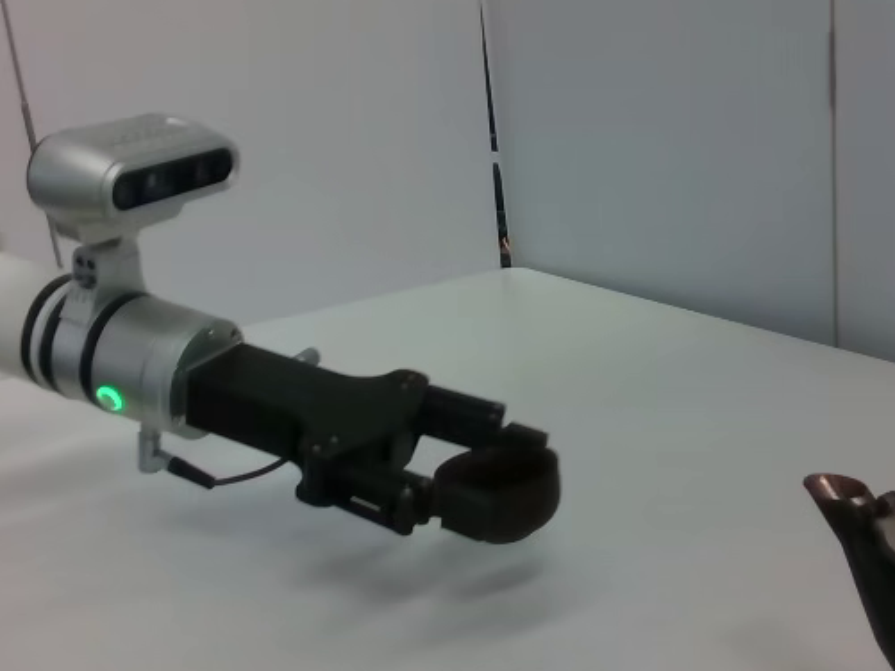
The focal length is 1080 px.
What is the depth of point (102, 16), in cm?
82.4
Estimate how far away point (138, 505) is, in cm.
58.5
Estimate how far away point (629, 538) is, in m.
0.495
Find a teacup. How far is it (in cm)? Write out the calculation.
Pixel: (497, 493)
Endpoints: (493, 448), (500, 542)
Apparent size = √((500 - 493)² + (542 - 448)²) = 94 px
Physical size ≈ 4.0 cm
Depth = focal length · physical size / apparent size = 1080 · 4.0 / 94 = 46.0 cm
